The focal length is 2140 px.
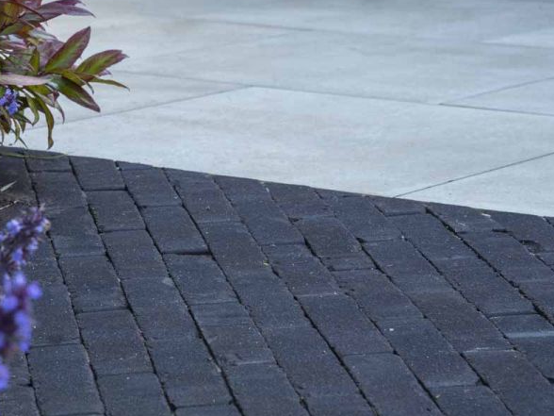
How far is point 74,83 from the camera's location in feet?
26.4

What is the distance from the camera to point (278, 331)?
20.3 ft

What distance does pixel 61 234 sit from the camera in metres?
7.45

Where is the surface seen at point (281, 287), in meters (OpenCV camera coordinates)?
(0.01, 0.25, 6.74)

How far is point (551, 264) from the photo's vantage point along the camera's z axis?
7.08m

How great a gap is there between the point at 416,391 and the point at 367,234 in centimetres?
203

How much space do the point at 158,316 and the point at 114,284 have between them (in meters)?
0.45

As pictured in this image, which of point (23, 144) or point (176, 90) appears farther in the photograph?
point (176, 90)

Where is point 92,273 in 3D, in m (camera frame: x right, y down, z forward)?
(-0.59, 0.21, 6.88)

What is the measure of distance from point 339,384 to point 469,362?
43 cm

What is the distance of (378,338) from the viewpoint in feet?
20.1

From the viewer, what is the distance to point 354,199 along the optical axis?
26.9 ft

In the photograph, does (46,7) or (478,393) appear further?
(46,7)

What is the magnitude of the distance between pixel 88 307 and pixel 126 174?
2267 mm

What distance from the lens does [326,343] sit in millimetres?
6040

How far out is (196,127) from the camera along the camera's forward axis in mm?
9956

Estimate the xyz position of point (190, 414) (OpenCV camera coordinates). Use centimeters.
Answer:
(-21, 51, 531)

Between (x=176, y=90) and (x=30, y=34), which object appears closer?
(x=30, y=34)

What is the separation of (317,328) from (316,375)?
0.52 m

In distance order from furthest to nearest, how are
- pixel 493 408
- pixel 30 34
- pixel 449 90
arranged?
pixel 449 90 → pixel 30 34 → pixel 493 408

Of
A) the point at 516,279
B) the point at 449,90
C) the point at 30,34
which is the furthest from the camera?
the point at 449,90

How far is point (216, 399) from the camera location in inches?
215

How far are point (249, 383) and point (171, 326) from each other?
0.64 m
